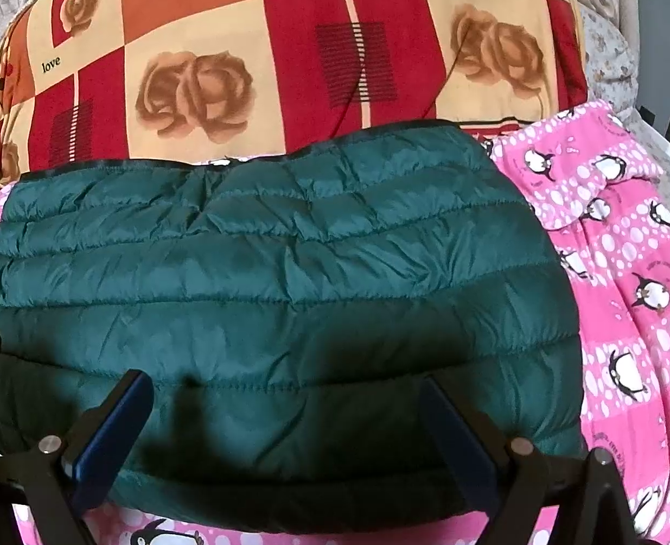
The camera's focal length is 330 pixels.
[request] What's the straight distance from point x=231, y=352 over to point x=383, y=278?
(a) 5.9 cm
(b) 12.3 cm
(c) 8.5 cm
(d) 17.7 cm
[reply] c
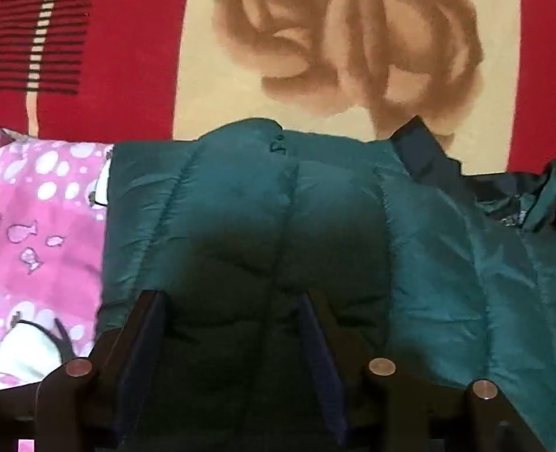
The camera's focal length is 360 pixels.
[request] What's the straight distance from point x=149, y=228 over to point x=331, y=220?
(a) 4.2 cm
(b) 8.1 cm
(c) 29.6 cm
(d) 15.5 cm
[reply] b
